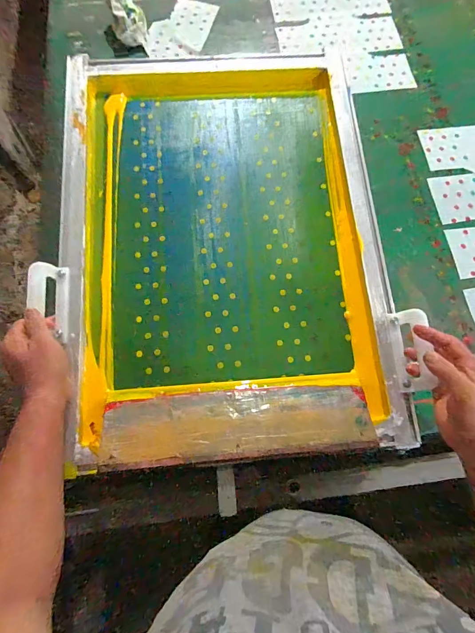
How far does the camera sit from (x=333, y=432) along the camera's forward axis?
497 mm

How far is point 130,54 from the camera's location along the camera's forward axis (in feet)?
2.76

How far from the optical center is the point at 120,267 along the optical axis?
60.0 centimetres

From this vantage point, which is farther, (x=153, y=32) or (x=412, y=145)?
(x=153, y=32)

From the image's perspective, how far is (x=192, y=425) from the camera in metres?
0.50

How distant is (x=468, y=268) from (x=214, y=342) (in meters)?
0.49

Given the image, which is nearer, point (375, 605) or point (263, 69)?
point (375, 605)

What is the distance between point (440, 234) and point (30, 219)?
6.092 ft

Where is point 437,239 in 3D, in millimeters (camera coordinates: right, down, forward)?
(384, -149, 678)

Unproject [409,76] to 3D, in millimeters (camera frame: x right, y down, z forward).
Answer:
(397, -554, 813)

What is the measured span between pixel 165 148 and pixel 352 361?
0.52 meters

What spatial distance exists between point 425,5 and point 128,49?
2.482ft

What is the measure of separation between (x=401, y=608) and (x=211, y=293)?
1.478ft

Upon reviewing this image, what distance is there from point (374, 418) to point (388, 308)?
176 millimetres

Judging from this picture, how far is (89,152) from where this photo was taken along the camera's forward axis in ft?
2.09

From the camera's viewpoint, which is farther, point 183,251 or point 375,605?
point 183,251

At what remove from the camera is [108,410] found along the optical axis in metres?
0.52

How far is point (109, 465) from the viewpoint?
46.9 cm

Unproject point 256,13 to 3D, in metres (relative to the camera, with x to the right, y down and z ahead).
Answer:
(0.048, -0.755, 0.877)

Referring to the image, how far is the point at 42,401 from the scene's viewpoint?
0.45m

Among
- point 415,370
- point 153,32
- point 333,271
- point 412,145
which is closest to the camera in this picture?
point 415,370

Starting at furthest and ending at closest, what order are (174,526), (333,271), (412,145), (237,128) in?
1. (412,145)
2. (237,128)
3. (333,271)
4. (174,526)

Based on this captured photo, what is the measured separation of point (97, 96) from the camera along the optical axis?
2.246ft
